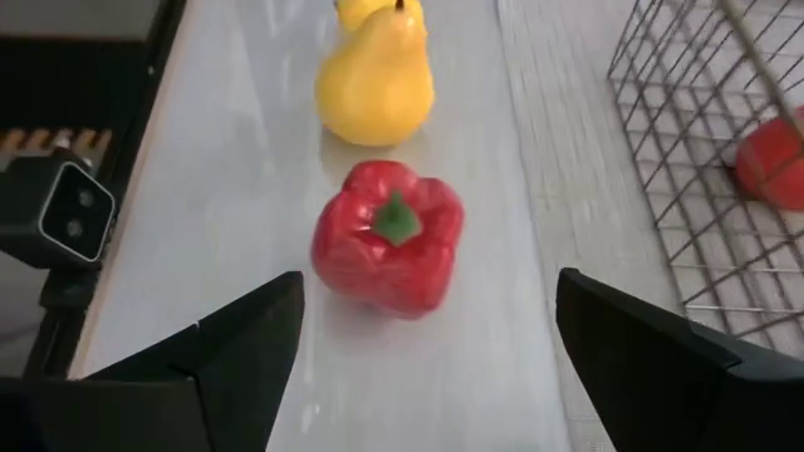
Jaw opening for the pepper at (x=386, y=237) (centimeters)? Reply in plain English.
Side to side, the width of the pepper at (x=386, y=237) is about 6.0 cm.
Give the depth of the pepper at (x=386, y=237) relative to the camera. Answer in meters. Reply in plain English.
The camera is separated from the pepper at (x=386, y=237) by 0.173 m.
